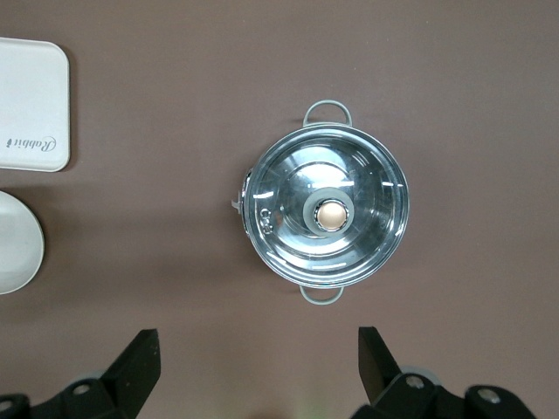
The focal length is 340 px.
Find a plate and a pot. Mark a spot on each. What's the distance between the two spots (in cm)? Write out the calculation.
Plate: pixel (22, 240), depth ≈ 61.4 cm
Pot: pixel (323, 204), depth ≈ 44.7 cm
Offset across the image ≈ 53.5 cm
Depth offset = 61.4 − 44.7 = 16.7 cm
Distance = √(offset across the image² + depth offset²) = √(53.5² + 16.7²) = 56.0 cm
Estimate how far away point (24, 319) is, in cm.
64.9
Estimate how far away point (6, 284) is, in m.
0.621
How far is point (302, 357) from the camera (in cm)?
66.4
